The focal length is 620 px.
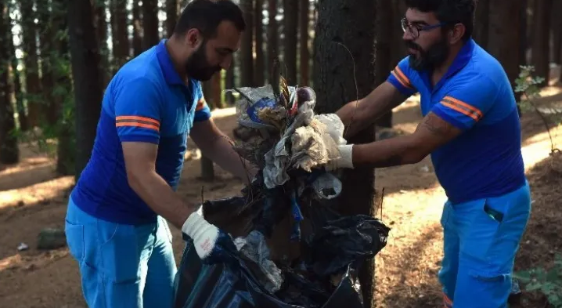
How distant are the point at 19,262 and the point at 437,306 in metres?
5.10

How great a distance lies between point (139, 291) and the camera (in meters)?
3.20

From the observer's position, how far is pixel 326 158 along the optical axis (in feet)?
8.65

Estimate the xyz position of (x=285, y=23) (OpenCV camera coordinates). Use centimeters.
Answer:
(8, -252, 1209)

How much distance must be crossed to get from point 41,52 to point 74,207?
28.4 feet

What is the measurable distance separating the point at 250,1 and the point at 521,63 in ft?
26.7

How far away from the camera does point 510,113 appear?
306cm

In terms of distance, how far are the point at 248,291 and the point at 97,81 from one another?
17.8 feet

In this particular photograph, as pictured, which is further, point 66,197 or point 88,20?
point 66,197

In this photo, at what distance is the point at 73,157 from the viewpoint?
12213mm

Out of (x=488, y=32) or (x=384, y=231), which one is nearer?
(x=384, y=231)

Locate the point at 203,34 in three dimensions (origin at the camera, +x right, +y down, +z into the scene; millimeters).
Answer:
(-363, -564, 2932)

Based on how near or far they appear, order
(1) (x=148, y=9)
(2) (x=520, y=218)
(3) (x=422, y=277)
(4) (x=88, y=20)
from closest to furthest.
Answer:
(2) (x=520, y=218) → (3) (x=422, y=277) → (4) (x=88, y=20) → (1) (x=148, y=9)

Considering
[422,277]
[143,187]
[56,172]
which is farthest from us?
[56,172]

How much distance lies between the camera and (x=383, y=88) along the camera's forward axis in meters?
3.40

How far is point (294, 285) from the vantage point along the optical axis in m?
2.73

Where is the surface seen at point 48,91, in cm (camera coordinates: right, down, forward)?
(-470, -127, 1264)

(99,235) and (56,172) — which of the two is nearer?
(99,235)

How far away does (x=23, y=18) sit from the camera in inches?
422

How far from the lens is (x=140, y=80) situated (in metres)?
2.79

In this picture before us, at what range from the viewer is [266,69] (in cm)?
2509

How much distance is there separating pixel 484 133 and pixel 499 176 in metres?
0.23

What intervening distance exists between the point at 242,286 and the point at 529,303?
2480mm
